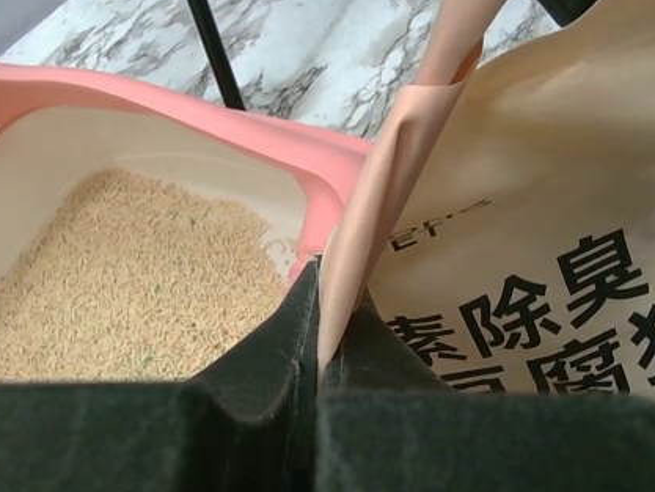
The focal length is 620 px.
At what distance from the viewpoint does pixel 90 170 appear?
1.642 feet

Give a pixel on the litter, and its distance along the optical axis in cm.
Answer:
(123, 291), 44.1 cm

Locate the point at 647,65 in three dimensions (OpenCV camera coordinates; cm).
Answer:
(6.6, -3.7, 12.0)

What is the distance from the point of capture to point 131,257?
456 millimetres

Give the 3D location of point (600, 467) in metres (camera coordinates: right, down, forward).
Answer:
(0.014, 0.011, 0.032)

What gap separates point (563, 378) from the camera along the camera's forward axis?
0.170m

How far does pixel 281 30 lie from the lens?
20.37 inches

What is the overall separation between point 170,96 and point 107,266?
0.171 metres

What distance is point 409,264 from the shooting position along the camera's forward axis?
0.482ft

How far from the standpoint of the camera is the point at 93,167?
0.498 metres

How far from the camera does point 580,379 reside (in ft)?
0.562

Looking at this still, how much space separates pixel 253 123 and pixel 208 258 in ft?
0.432

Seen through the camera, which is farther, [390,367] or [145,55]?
[145,55]

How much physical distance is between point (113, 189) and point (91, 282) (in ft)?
0.265

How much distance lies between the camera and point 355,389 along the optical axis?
0.079 m

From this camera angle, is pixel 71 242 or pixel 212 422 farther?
pixel 71 242

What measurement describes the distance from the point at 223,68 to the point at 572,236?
319 mm

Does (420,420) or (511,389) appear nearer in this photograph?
(420,420)
